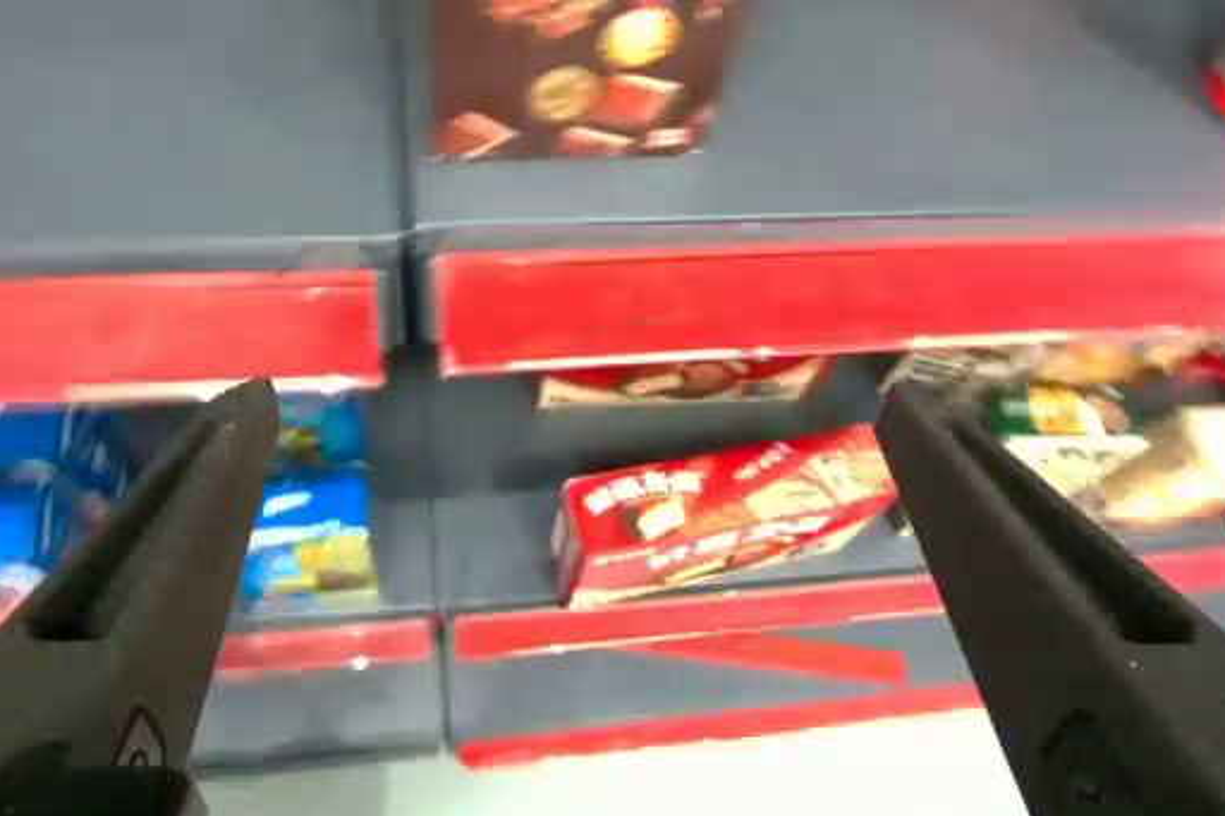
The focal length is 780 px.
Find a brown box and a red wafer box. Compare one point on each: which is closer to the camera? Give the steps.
Brown box: at (570, 80), depth ≈ 23.1 cm
Red wafer box: at (666, 525), depth ≈ 53.0 cm
Depths: 23.1 < 53.0
Answer: brown box
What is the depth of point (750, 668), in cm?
93.3
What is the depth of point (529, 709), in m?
0.897
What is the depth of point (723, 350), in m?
0.270
